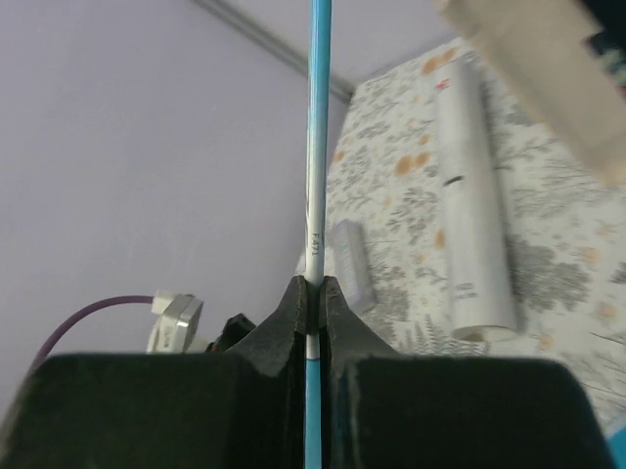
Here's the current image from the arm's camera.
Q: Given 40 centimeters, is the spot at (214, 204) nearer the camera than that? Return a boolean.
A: False
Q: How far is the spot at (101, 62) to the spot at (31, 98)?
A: 12.9 centimeters
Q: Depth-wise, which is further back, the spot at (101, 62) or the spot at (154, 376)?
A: The spot at (101, 62)
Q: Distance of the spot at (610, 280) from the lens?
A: 35.3 centimeters
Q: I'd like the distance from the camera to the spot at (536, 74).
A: 30.5 centimeters
